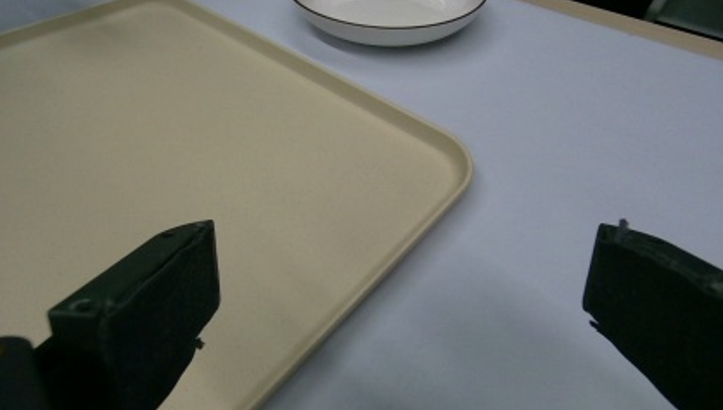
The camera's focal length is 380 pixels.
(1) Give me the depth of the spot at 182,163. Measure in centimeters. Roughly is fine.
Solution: 24cm
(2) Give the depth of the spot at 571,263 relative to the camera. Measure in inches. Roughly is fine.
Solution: 8in
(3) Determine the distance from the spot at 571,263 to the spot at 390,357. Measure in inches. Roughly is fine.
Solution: 4in
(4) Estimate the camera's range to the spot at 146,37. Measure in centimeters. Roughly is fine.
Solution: 33cm
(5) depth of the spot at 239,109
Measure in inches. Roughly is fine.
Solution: 11in
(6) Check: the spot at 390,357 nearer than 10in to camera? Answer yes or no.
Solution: yes
